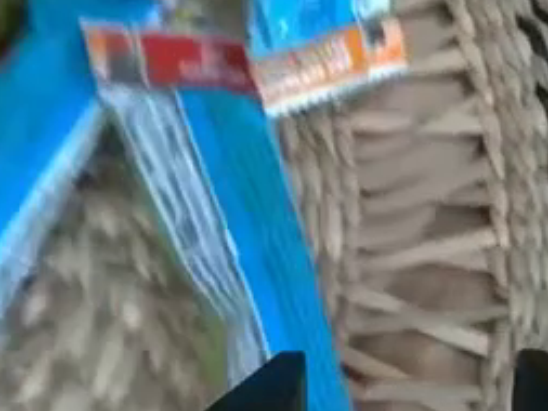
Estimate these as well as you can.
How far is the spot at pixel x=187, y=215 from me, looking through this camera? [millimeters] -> 143 millimeters.
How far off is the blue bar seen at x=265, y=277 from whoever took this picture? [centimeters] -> 14.2 centimeters.
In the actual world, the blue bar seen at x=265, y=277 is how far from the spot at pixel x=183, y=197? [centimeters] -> 2.3 centimeters.
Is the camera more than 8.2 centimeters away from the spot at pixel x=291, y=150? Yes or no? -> Yes.
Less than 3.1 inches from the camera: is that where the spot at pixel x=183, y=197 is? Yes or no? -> No.
